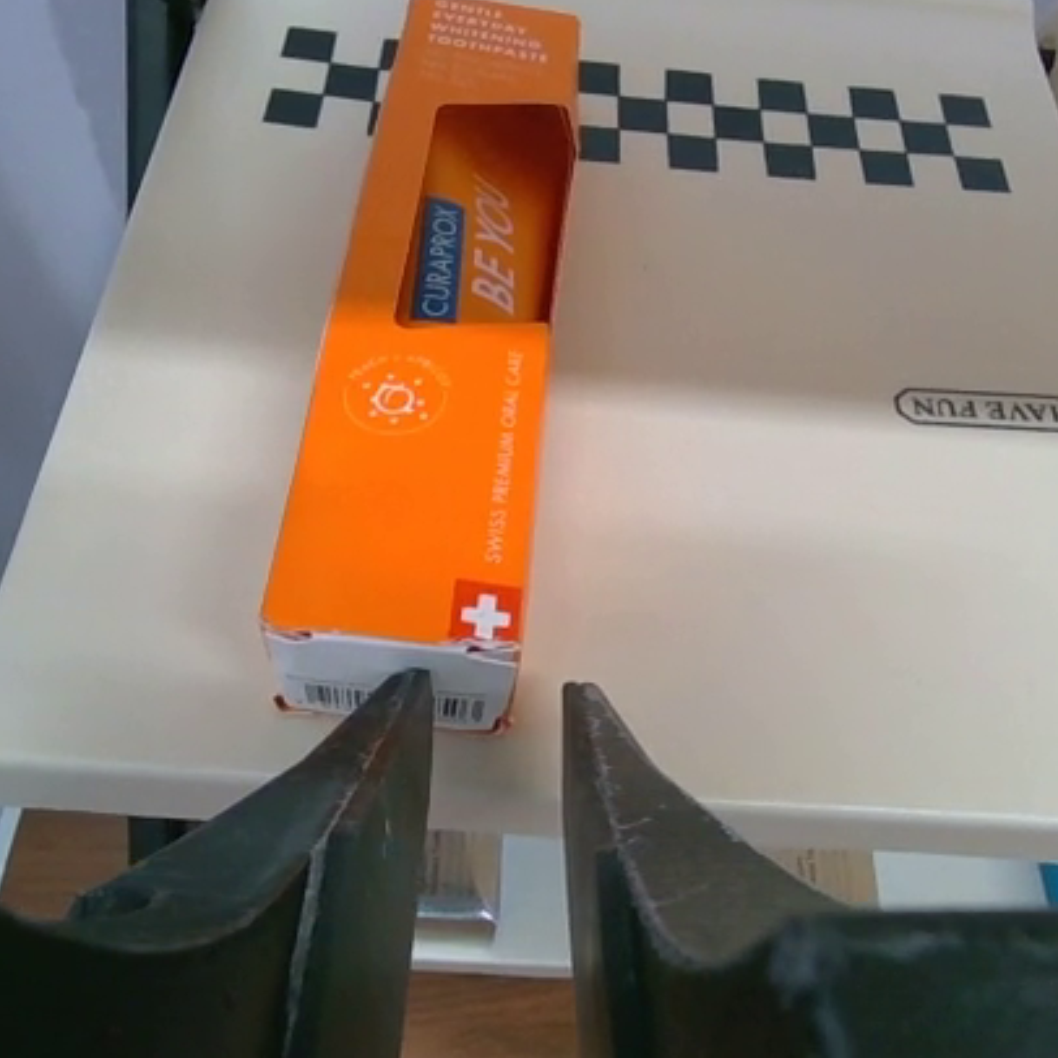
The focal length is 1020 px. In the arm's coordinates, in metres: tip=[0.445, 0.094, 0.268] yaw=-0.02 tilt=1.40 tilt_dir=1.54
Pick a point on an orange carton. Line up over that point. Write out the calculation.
Orange carton: at (397, 571)
Where the gripper would land: (494, 702)
Gap right in the image ~ -0.014 m
Gap up in the image ~ 0.014 m
Image right, in the arm's axes = (cos(yaw), sin(yaw)) = (cos(-0.02), sin(-0.02)) = (1.000, -0.020)
Image up, in the arm's axes = (-sin(yaw), cos(yaw)) = (0.020, 1.000)
Move = gap right * image right + gap up * image up = -0.014 * (1.000, -0.020) + 0.014 * (0.020, 1.000) = (-0.014, 0.014) m
Target = tip + move = (0.445, 0.094) + (-0.014, 0.014) = (0.431, 0.108) m
Length of the move = sqrt((-0.014)**2 + 0.014**2) = 0.01980 m
Lined up to begin with (within 0.02 m)? 0.01980 < 0.02, so yes
